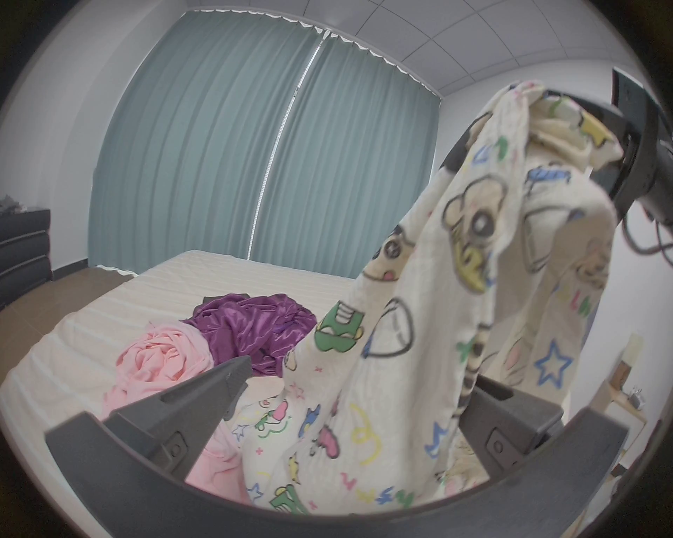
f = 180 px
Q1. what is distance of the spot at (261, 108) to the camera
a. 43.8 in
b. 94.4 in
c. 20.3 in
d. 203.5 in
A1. a.

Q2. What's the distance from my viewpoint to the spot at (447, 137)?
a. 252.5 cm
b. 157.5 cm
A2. b.

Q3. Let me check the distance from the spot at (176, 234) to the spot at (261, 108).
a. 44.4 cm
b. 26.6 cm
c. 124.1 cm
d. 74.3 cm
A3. c.

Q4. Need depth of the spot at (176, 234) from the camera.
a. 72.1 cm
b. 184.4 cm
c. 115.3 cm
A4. c.

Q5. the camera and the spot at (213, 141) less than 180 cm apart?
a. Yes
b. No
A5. a.

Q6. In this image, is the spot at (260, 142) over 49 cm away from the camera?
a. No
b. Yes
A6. b.

